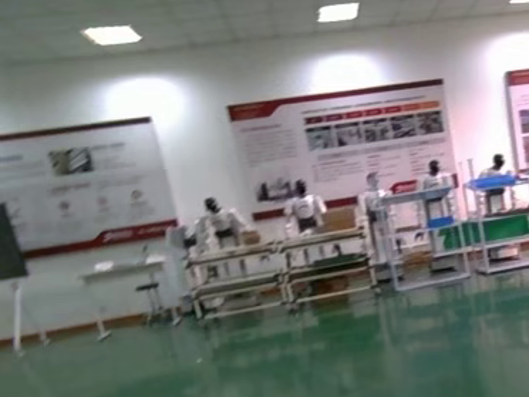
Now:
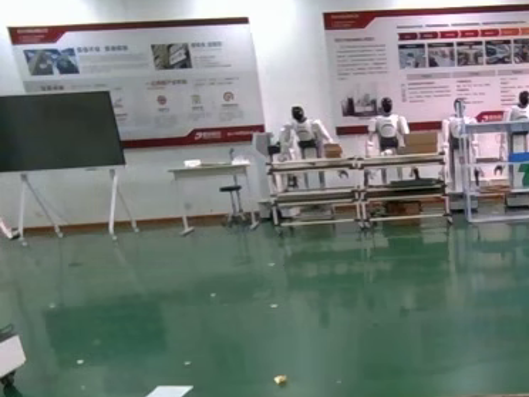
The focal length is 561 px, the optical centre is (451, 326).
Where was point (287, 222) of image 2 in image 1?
[212, 314]
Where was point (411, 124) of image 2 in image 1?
[327, 202]
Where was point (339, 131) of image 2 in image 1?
[255, 217]
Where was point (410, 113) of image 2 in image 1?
[325, 191]
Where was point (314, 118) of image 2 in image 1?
[229, 207]
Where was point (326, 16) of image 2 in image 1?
[230, 109]
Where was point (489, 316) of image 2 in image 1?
[430, 385]
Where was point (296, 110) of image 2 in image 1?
[209, 201]
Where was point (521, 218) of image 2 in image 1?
[447, 280]
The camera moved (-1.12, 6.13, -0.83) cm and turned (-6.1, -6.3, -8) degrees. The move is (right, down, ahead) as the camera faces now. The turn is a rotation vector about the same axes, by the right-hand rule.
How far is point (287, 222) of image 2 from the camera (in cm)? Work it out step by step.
In image 1: (212, 314)
Lens distortion: small
Without the rotation = (212, 314) rotated by (6.1, 6.3, 8) degrees = (288, 228)
Disparity in y = 228 − 222 = 6 px, too small to triangulate
Depth by eye ≈ 632.0 cm
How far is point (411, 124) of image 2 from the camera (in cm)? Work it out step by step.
In image 1: (327, 202)
Lens distortion: small
Without the rotation = (327, 202) rotated by (6.1, 6.3, 8) degrees = (410, 128)
Disparity in y = 128 − 124 = 4 px, too small to triangulate
Depth by eye ≈ 639.7 cm
